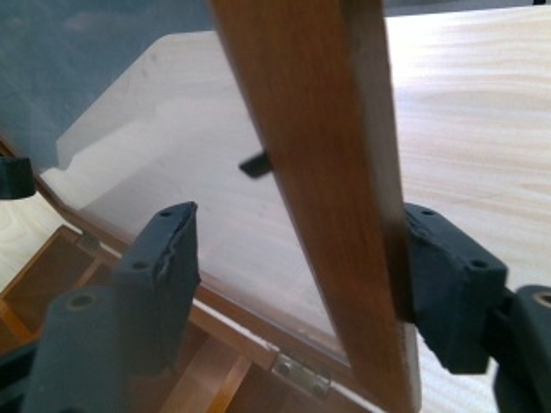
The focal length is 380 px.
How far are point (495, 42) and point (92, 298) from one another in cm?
33.2

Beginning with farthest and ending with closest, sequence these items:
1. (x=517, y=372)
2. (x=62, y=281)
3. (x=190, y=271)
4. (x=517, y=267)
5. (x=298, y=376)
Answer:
1. (x=62, y=281)
2. (x=517, y=267)
3. (x=298, y=376)
4. (x=190, y=271)
5. (x=517, y=372)

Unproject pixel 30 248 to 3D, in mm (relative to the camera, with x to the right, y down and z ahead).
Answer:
(-246, 42, 364)

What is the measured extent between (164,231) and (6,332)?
23.8 cm

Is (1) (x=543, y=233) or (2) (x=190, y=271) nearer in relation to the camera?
(2) (x=190, y=271)

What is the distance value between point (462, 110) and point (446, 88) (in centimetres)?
2.8

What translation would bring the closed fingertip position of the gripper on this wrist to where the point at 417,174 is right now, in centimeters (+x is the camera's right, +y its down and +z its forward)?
(8.7, -2.7, 13.2)

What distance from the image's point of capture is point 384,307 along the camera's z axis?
7.7cm

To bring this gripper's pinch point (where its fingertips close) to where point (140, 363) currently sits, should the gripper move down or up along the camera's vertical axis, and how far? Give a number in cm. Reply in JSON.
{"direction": "down", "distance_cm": 2.4}

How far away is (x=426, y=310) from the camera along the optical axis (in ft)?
0.271

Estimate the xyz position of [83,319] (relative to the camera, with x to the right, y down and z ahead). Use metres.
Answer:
(-0.032, 0.019, 0.060)

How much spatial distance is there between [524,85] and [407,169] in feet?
0.323

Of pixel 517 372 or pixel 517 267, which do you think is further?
pixel 517 267

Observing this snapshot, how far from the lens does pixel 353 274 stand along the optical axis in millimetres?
76

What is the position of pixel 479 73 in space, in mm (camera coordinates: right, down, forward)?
(148, -97, 277)

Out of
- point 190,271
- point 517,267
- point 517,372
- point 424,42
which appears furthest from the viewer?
point 424,42

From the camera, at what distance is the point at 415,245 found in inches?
3.34

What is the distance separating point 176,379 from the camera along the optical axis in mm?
219

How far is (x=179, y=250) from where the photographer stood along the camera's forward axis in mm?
83

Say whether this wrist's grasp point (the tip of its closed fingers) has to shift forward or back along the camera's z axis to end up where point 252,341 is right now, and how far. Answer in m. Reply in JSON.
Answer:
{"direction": "forward", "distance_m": 0.049}

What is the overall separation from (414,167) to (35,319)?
279mm

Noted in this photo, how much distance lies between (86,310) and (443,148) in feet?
0.789

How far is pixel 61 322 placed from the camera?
59 millimetres

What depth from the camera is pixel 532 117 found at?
0.237 metres

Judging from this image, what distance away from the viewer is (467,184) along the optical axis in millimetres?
227

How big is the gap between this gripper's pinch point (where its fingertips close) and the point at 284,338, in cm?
6.7
